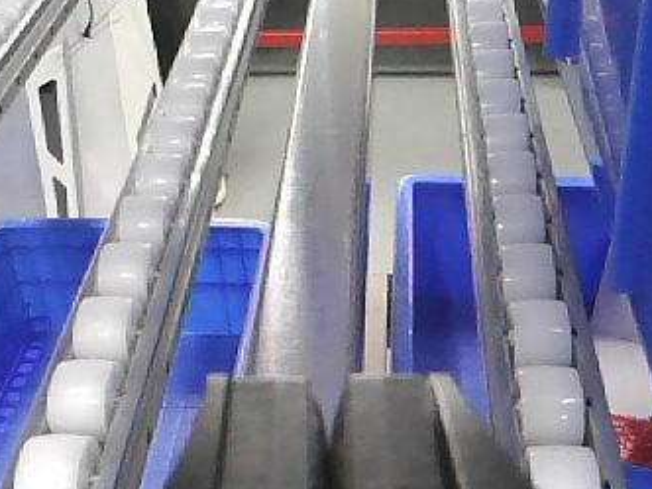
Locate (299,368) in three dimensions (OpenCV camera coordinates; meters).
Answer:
(-0.009, 0.042, 0.338)

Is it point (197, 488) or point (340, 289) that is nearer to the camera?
point (197, 488)

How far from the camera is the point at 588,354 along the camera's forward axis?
0.387 meters

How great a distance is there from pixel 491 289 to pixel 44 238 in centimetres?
74.6

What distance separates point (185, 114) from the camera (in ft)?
1.785

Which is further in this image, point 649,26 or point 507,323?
point 507,323

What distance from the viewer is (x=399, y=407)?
0.108 metres

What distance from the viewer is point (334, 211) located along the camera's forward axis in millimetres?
418

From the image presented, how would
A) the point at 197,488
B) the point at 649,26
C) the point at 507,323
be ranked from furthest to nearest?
the point at 507,323 → the point at 649,26 → the point at 197,488

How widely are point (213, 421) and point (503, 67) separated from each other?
1.671 feet

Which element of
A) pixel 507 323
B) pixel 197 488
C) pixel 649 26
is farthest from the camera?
pixel 507 323

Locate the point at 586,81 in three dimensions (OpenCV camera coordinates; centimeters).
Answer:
(12.9, -8.1, 48.0)

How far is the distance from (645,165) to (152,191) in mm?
244

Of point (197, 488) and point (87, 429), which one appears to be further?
point (87, 429)

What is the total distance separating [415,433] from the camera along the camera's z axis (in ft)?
0.339

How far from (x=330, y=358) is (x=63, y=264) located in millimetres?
807

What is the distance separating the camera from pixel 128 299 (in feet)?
1.342

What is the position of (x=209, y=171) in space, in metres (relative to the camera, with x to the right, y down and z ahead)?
(-0.062, -0.039, 0.513)

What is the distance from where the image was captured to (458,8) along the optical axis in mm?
643

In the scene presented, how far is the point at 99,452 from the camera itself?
357 millimetres

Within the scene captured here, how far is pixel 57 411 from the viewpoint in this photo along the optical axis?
1.183 ft

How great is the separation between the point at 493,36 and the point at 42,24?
0.999 feet

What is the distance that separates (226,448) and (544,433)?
27.5 centimetres
